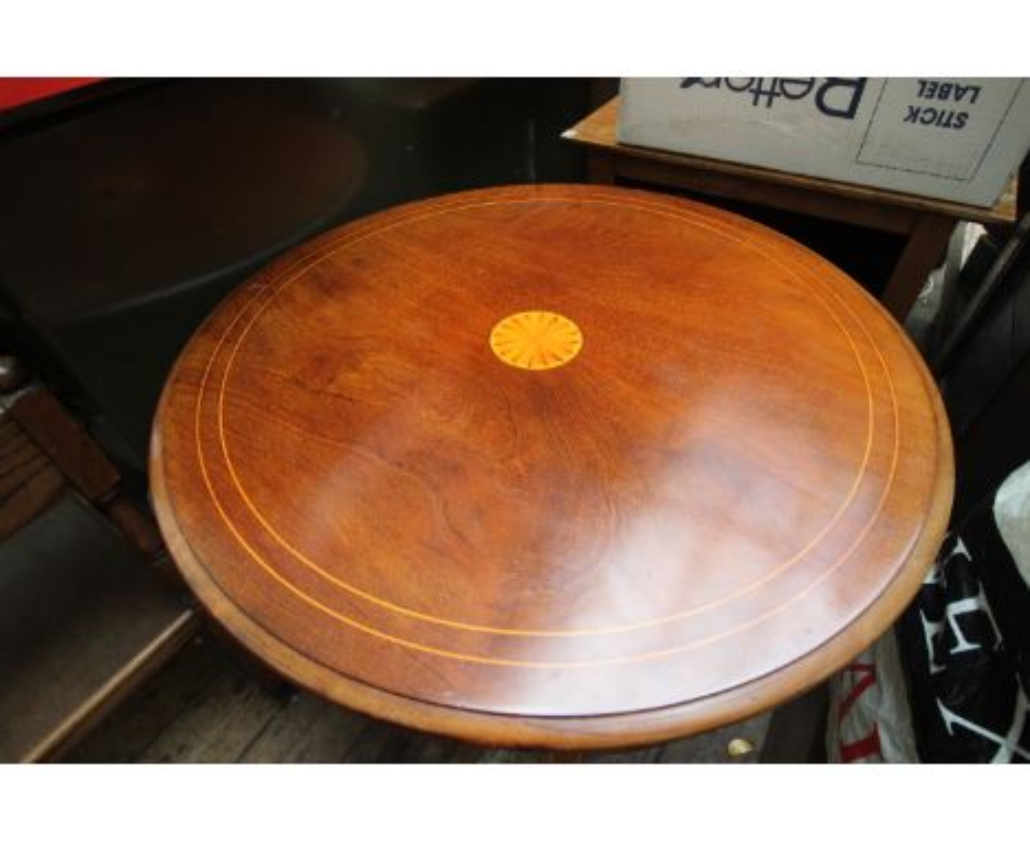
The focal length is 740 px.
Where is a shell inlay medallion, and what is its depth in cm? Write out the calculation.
Location: (535, 340)
Edges: (491, 340), (582, 340)
Size in pixels = 582 - 491 = 91 px
Real size ≈ 8.8 cm
Distance from the camera = focal length * real size / size in pixels = 740 * 8.8 / 91 = 71.6 cm
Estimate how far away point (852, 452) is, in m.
0.609
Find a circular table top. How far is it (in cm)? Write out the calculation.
Location: (555, 470)
Edges: (152, 456), (951, 476)
Size in pixels = sqrt((951 - 152)^2 + (476 - 456)^2) = 799 px
Real size ≈ 65.4 cm
Distance from the camera = focal length * real size / size in pixels = 740 * 65.4 / 799 = 60.6 cm
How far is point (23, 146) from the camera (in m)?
0.812
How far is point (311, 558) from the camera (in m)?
0.553
